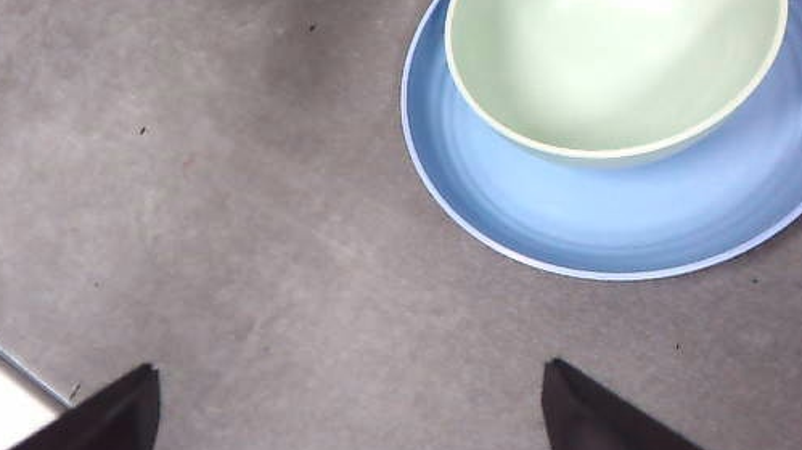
the bowl located at (x=614, y=20) side-to-side offset from the fingertips (m; count right as positive): 0.134
fingertip-to-blue plate located at (x=627, y=232) lateral offset (m; count right as positive): 0.125
the bowl located at (x=614, y=20) forward offset from the jaw tips along the tool axis (m): 0.274
